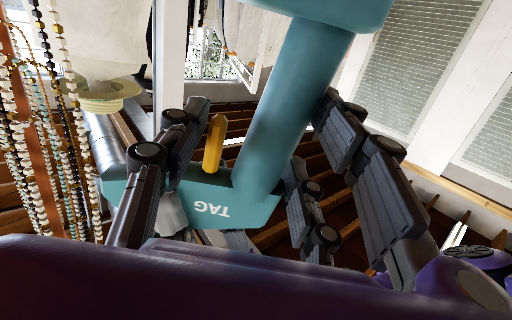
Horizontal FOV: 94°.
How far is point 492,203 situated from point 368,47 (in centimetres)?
206.8

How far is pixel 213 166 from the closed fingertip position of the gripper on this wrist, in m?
0.031

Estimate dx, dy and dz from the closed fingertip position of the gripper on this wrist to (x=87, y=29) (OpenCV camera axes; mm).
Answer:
(-606, -457, 714)

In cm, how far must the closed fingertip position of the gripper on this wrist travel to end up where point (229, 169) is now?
3.4

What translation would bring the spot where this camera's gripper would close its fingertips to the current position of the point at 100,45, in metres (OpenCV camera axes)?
(-0.588, -0.421, 0.758)

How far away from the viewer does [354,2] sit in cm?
8.4

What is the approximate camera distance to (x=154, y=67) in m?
1.311

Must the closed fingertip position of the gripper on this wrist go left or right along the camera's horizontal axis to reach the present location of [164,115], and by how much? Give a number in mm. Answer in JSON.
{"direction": "left", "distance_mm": 44}

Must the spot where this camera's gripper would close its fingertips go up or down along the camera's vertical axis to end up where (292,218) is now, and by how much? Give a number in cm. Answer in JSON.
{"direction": "down", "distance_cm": 4.8}

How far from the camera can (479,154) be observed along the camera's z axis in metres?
2.290

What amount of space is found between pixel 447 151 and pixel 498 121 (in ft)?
1.509

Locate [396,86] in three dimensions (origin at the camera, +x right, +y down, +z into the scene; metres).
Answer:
(1.600, -0.837, 2.714)

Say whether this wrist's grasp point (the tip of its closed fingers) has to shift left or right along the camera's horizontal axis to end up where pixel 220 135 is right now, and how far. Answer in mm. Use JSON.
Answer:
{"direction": "left", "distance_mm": 19}

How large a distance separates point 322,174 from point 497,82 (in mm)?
1991

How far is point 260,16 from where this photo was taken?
5.764 feet

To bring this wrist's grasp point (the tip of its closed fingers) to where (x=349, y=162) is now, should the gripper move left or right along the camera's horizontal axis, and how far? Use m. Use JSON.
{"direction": "right", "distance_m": 0.043}

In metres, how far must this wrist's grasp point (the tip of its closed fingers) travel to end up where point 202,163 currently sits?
0.044

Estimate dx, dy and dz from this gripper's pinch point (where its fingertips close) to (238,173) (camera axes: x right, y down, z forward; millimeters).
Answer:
(-9, 22, 4)

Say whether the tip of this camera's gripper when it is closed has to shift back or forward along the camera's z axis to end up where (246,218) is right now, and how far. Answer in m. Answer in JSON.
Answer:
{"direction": "forward", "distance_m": 0.022}

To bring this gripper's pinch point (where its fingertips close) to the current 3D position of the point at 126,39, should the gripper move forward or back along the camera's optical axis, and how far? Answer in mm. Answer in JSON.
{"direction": "forward", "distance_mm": 782}
